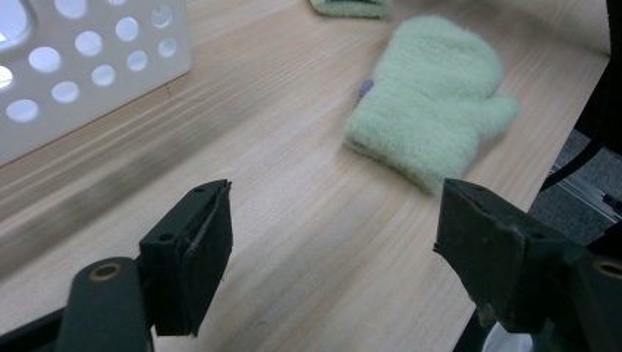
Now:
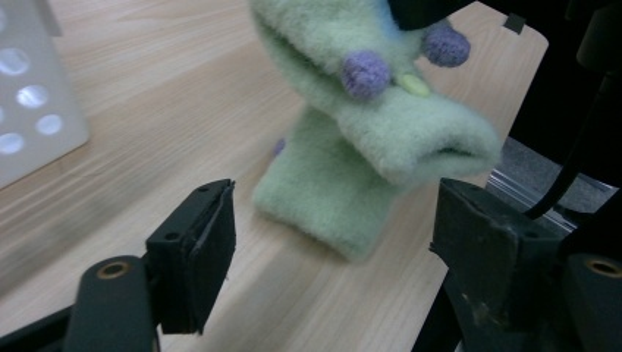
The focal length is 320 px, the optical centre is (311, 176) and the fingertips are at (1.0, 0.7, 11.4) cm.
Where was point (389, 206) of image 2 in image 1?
[476, 145]
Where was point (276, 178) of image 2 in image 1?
[369, 111]
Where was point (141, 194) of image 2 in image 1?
[239, 120]
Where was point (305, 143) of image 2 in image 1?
[395, 82]
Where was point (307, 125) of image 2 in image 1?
[394, 67]
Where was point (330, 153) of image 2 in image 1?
[420, 92]
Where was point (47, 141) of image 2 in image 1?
[162, 64]
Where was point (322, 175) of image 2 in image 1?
[413, 111]
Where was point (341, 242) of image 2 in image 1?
[430, 174]
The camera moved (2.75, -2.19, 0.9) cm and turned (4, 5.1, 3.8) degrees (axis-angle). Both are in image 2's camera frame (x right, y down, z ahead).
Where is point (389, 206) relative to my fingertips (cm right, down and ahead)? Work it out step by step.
In image 1: (476, 145)
Lens distortion: small
Corrected for the turn = (476, 145) rotated by (-4, -5.1, -3.8) degrees = (439, 159)
Disparity in x = 439 − 389 = 50 px
Pixels from centre = 439 − 311 = 128 px
Depth = (focal length × move right − pixels from centre × move ahead) ÷ disparity = (320 × 2.75 − 128 × 0.9) ÷ 50 = (880 − 115.2) ÷ 50 = 764.8 ÷ 50 = 15.3 cm
Right of the camera = (x − centre x) × depth ÷ focal length = (389 − 311) × 15.3 ÷ 320 = 3.7 cm
Down from the camera = (y − centre y) × depth ÷ focal length = (206 − 176) × 15.3 ÷ 320 = 1.4 cm
Offset = (right, down, depth) − fingertips = (3.7, 1.4, 15.3) − (1.0, 0.7, 11.4) = (2.7, 0.7, 3.9) cm
Would closing now pinch that exact spot? no
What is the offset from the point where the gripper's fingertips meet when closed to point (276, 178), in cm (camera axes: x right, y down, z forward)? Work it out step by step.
In image 1: (369, 111)
Lens distortion: small
Corrected for the turn = (369, 111) rotated by (-4, -5.1, -3.8) degrees = (336, 132)
Disparity in x = 336 − 276 = 60 px
Pixels from centre = 336 − 311 = 25 px
Depth = (focal length × move right − pixels from centre × move ahead) ÷ disparity = (320 × 2.75 − 25 × 0.9) ÷ 60 = (880 − 22.5) ÷ 60 = 857.5 ÷ 60 = 14.3 cm
Right of the camera = (x − centre x) × depth ÷ focal length = (276 − 311) × 14.3 ÷ 320 = -1.6 cm
Down from the camera = (y − centre y) × depth ÷ focal length = (178 − 176) × 14.3 ÷ 320 = 0.1 cm
Offset = (right, down, depth) − fingertips = (-1.6, 0.1, 14.3) − (1.0, 0.7, 11.4) = (-2.6, -0.6, 2.9) cm
Would closing now pinch that exact spot? no
